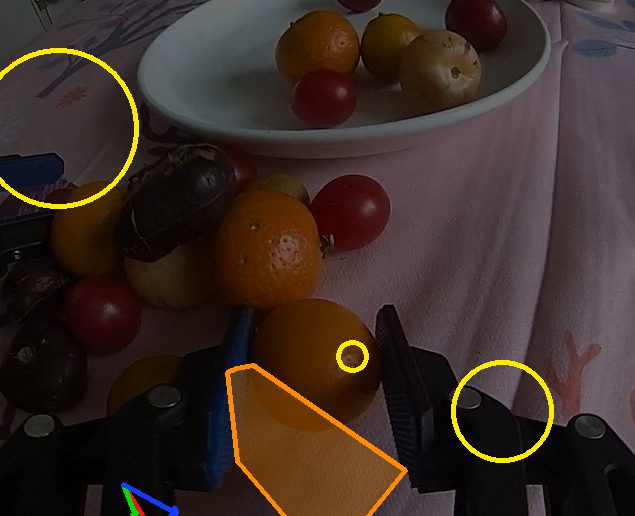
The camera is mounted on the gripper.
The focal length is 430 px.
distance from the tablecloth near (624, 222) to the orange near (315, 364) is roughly 14.3 centimeters
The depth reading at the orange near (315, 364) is 10.5 centimeters.
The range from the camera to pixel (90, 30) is 42.8 centimeters.
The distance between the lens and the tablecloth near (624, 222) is 14.7 centimeters.
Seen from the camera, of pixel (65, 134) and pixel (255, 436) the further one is pixel (65, 134).
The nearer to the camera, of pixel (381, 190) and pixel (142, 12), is pixel (381, 190).
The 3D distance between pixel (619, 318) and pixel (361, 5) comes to 28.1 centimeters.
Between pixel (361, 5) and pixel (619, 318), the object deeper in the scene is pixel (361, 5).
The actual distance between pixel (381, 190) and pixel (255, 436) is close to 9.9 centimeters.
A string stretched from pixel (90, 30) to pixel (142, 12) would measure 7.8 centimeters.
